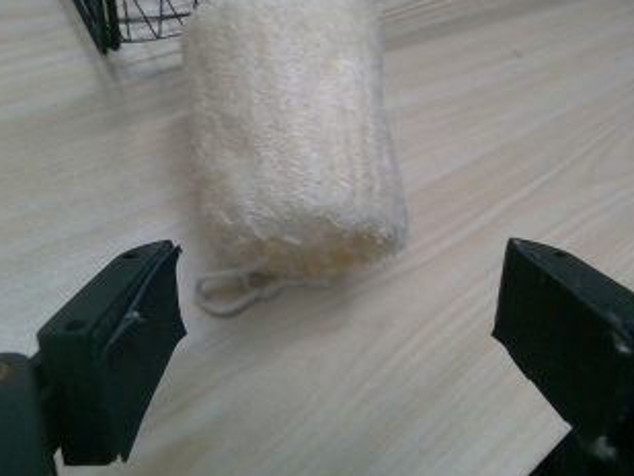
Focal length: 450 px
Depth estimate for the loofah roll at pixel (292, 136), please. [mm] 114 mm
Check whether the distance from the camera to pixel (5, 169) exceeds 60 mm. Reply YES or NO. YES
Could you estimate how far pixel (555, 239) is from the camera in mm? 206 mm
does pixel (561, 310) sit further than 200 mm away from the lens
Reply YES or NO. NO
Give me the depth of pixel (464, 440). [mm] 157 mm
